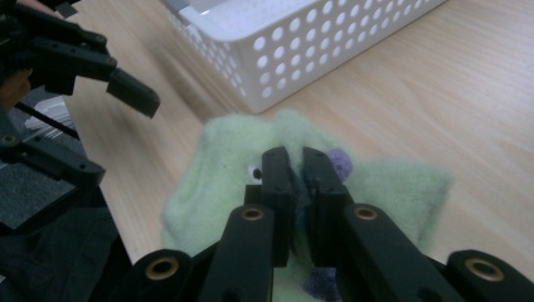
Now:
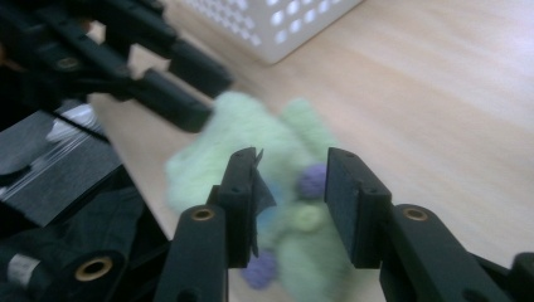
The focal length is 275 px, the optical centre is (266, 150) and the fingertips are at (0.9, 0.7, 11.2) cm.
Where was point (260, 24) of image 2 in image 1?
[246, 82]
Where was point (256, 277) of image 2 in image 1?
out of view
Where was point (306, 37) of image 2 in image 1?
[291, 91]
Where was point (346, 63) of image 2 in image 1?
[325, 122]
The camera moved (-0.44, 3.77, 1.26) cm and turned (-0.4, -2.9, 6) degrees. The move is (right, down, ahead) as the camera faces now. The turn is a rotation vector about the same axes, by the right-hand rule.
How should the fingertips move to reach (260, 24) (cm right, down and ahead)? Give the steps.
In image 1: (246, 82)
Lens distortion: small
With the camera's turn undone = (246, 82) rotated by (0.4, 2.9, -6) degrees = (253, 82)
Parallax in y = 82 - 24 = 58 px
Pixels from centre = 82 - 150 = -68 px
Depth = (focal length × move down - pixels from centre × move ahead) / parallax = (275 × 3.77 - (-68) × 1.26) / 58 = (1036.75 - (-85.68)) / 58 = 1122.43 / 58 = 19.4 cm
Right of the camera = (x - centre x) × depth / focal length = (260 - 266) × 19.4 / 275 = -0.4 cm
Down from the camera = (y - centre y) × depth / focal length = (24 - 150) × 19.4 / 275 = -8.9 cm
From the fingertips = (right, down, depth) - fingertips = (-0.4, -8.9, 19.4) - (0.9, 0.7, 11.2) = (-1.3, -9.6, 8.2) cm
If I closed now, would that point be between the fingertips? no
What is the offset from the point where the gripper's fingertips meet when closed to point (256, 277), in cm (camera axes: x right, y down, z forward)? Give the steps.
In image 1: out of view, so can't triangulate
Estimated depth ≈ 12.2 cm
Right of the camera = (x - centre x) × depth / focal length = (256 - 266) × 12.2 / 275 = -0.4 cm
Down from the camera = (y - centre y) × depth / focal length = (277 - 150) × 12.2 / 275 = 5.6 cm
From the fingertips = (right, down, depth) - fingertips = (-0.4, 5.6, 12.2) - (0.9, 0.7, 11.2) = (-1.3, 4.9, 1.0) cm
If I closed now, would that point be between the fingertips? no
